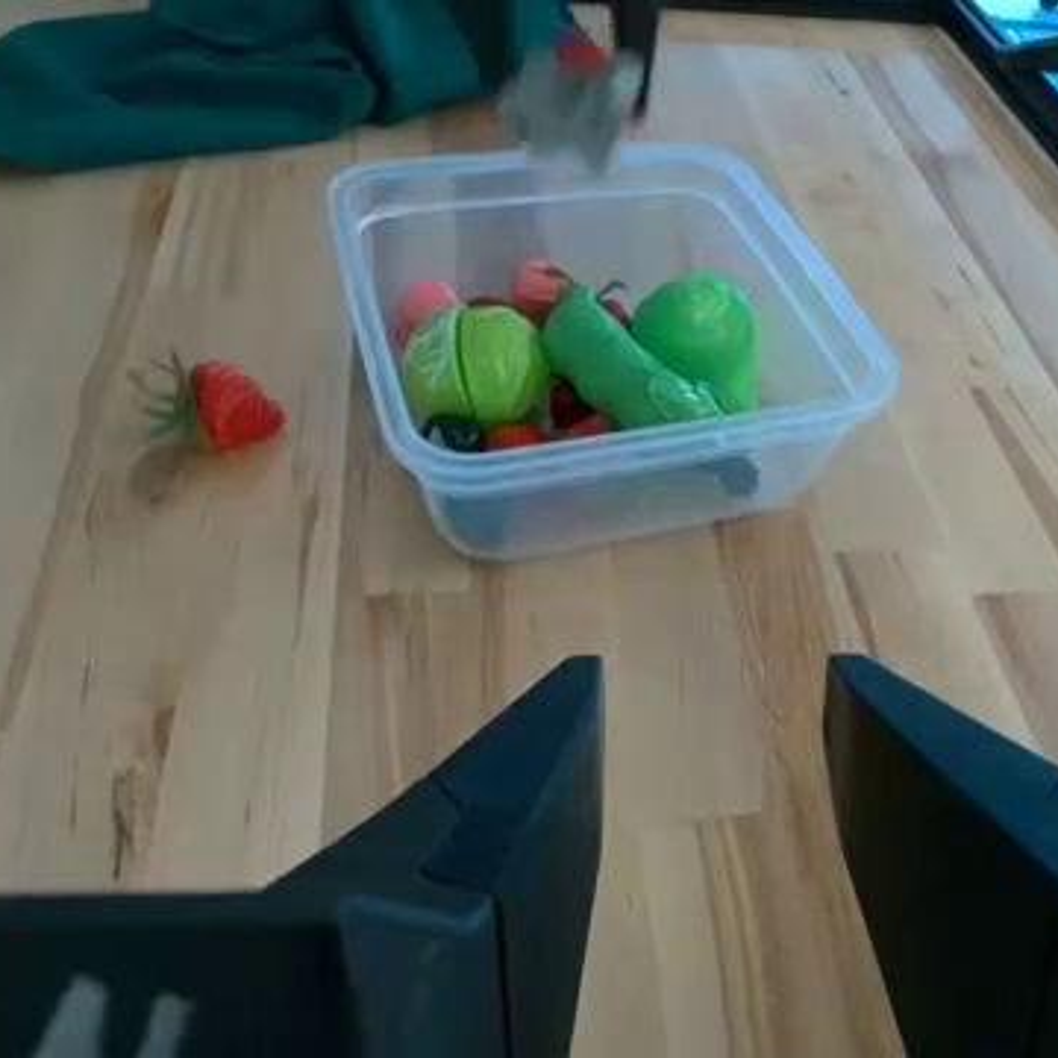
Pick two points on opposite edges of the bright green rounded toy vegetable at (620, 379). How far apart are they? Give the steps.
True size ≈ 2.6 cm
Edges: (597, 407), (645, 351)
Size in the image = √((645 - 597)² + (407 - 351)²) = 74 px
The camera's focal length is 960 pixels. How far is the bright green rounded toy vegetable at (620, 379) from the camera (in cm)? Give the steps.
Depth = focal length × true size / size in the image = 960 × 2.6 / 74 = 33.7 cm
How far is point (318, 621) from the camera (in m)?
0.303
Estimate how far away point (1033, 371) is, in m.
0.432
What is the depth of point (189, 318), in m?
0.391
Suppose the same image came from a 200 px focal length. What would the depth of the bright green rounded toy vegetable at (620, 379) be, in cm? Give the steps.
Depth = focal length × true size / size in the image = 200 × 2.6 / 74 = 7.0 cm
